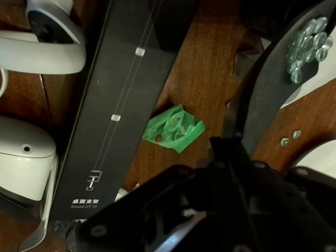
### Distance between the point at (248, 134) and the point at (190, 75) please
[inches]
9.7 inches

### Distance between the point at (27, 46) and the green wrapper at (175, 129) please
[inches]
9.4 inches

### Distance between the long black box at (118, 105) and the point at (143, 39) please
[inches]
3.2 inches

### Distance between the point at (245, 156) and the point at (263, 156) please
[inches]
18.5 inches

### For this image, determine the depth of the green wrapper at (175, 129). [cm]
40.7 centimetres

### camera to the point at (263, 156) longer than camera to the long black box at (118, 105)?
Yes

